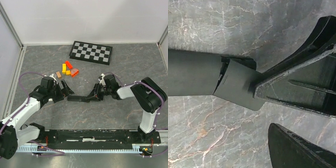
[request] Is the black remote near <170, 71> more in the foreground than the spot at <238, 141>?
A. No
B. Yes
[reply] B
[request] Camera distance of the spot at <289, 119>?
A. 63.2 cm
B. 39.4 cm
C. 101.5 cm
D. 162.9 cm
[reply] B
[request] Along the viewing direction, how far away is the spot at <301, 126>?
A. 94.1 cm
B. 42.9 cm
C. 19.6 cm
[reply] B
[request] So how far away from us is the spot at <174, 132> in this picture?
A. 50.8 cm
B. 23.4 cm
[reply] B
